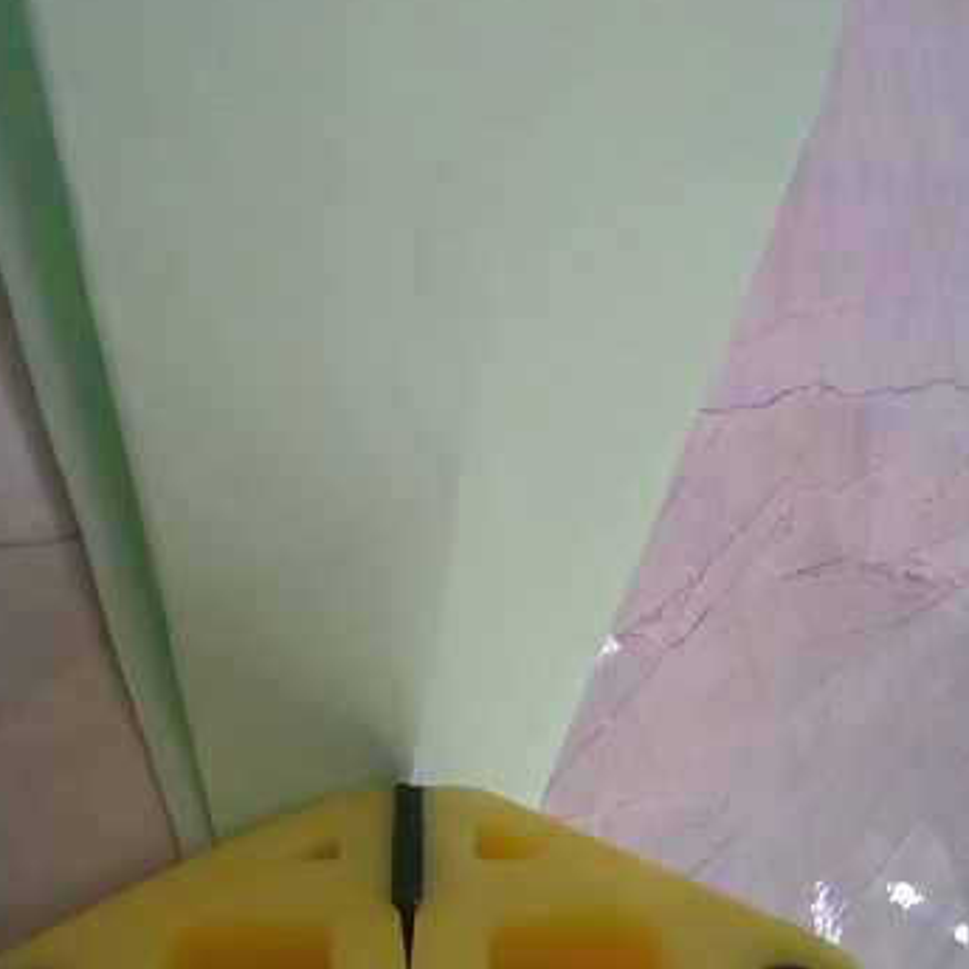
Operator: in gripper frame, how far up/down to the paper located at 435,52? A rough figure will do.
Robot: Go 6 centimeters up.
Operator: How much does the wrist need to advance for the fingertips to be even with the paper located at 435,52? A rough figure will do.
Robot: 2 centimeters more.
